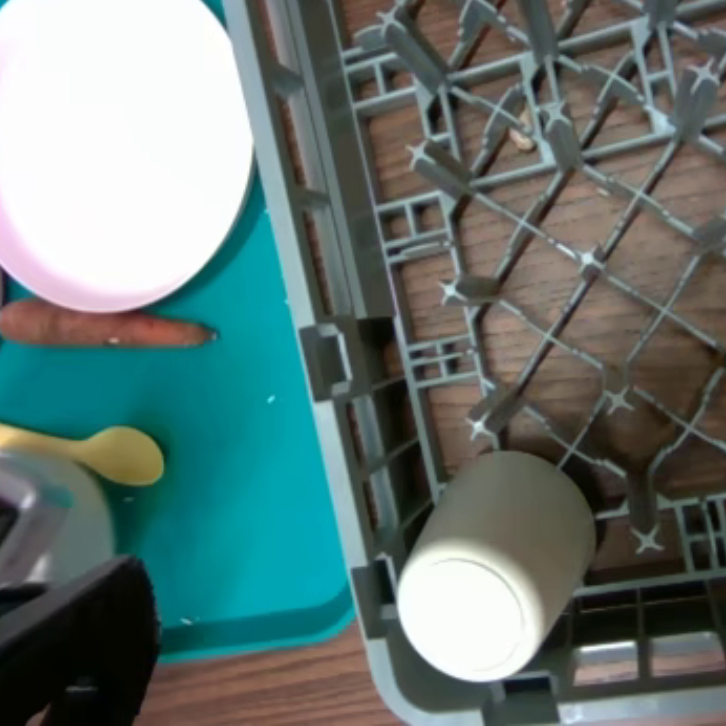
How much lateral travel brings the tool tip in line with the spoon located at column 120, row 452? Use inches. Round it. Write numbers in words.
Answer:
Eight inches to the left
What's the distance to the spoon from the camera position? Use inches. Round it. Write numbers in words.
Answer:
Fifteen inches
